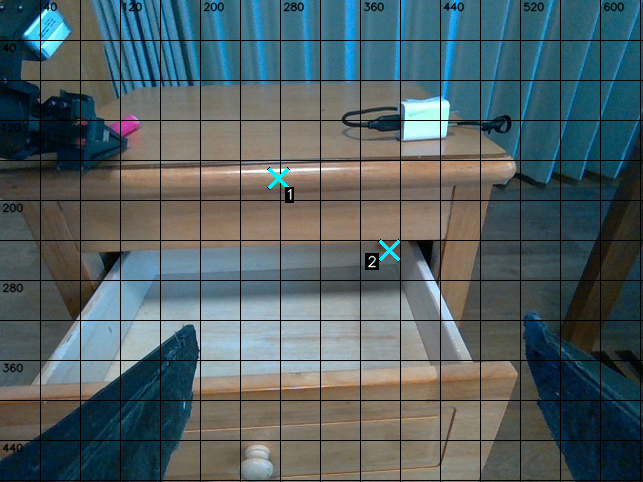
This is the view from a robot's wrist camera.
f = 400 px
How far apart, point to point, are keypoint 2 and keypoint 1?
Close to 9.4 inches.

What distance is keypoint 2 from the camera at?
21.6 inches from the camera.

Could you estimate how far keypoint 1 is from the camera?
Around 14.2 inches.

